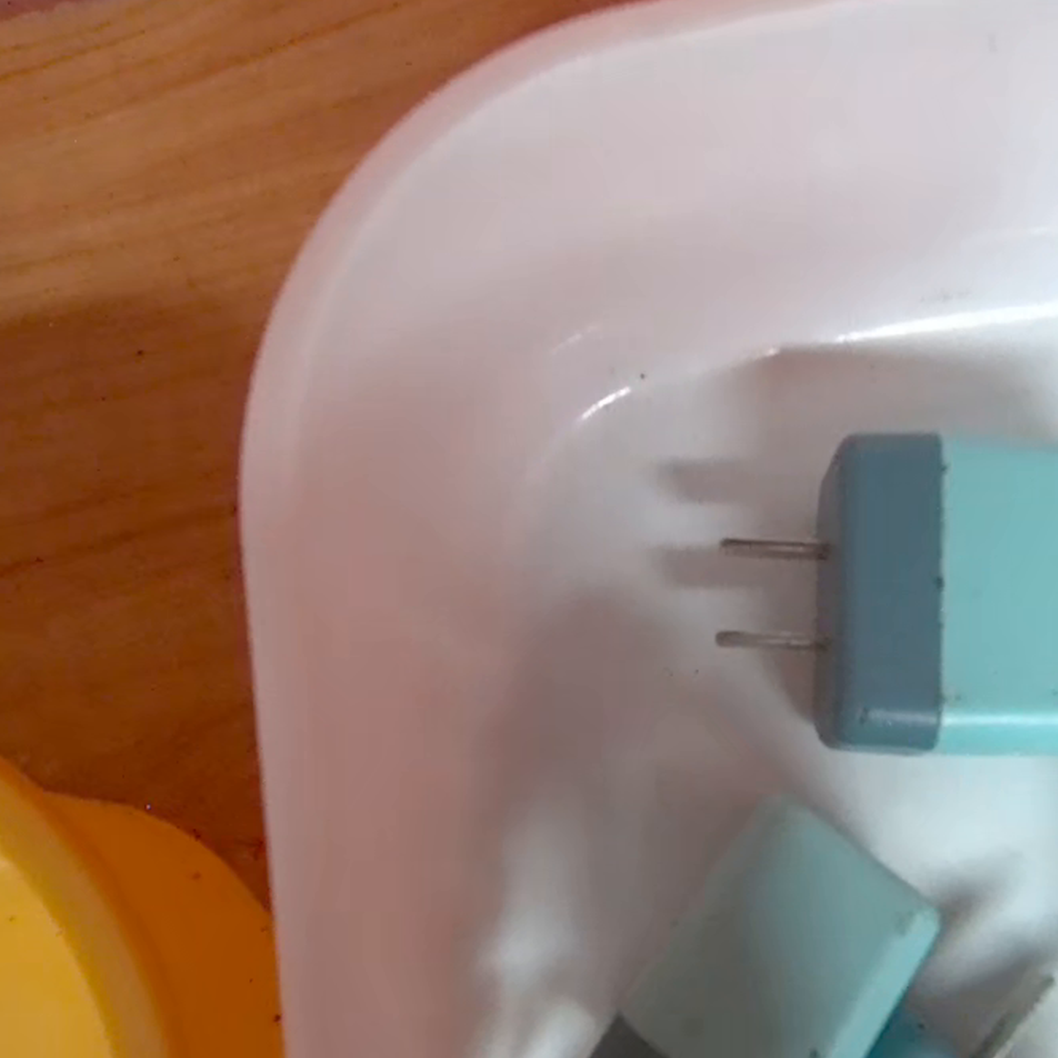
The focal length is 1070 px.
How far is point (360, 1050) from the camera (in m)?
0.11
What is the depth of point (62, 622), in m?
0.18
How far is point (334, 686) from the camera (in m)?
0.11
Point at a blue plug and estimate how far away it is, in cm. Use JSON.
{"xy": [998, 619], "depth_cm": 14.4}
